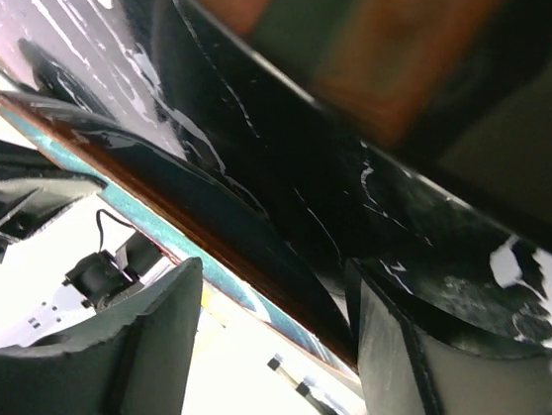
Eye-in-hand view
Tell me by how much the spot at <277, 156> is farther from the camera than the spot at <505, 3>. Answer in metres. Reply in plain English.
The spot at <277, 156> is farther by 0.078m.
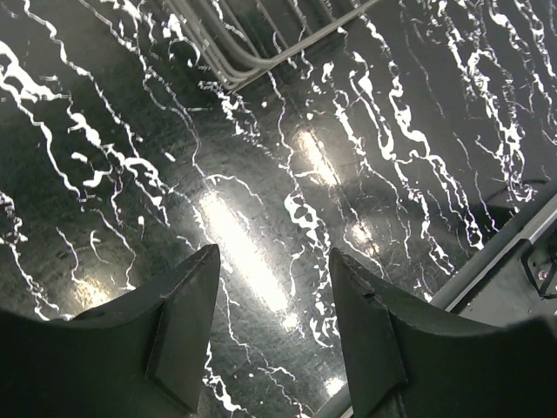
Tell me by how much the spot at <533, 279> is farther from the camera than the spot at <288, 65>. Answer in metres. Reply in plain English.
The spot at <533, 279> is farther by 0.126m.
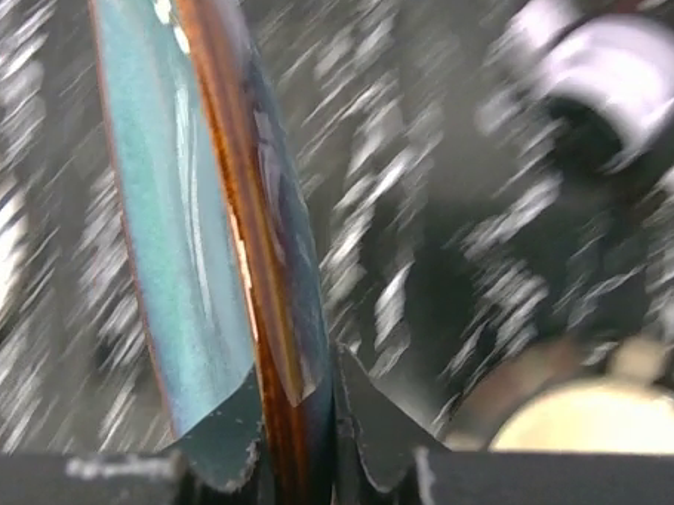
Tell me by how much the spot at <458, 86> is farther from the camera than the spot at <642, 49>. Answer in metres. Reply in plain English.
The spot at <458, 86> is farther by 0.117m.
